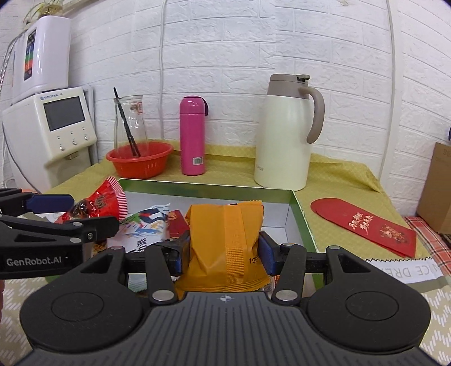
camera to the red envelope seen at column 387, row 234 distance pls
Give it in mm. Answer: 288 mm
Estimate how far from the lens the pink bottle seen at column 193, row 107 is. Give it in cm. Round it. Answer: 48 cm
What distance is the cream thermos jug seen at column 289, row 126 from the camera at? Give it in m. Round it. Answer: 0.41 m
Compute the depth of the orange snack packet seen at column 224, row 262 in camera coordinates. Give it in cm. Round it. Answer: 11 cm
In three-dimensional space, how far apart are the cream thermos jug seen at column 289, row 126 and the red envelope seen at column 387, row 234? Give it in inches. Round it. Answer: 12 in
